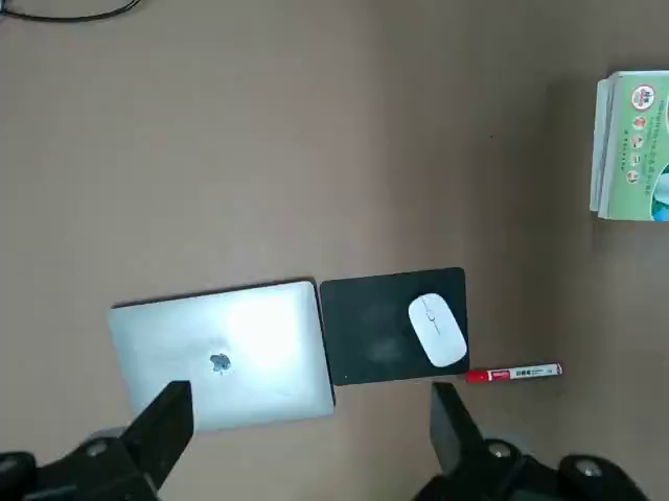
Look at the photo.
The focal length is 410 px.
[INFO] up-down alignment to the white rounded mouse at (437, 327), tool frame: down by 100 mm
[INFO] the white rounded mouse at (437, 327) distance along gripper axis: 404 mm
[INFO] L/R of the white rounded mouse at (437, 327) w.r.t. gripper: right
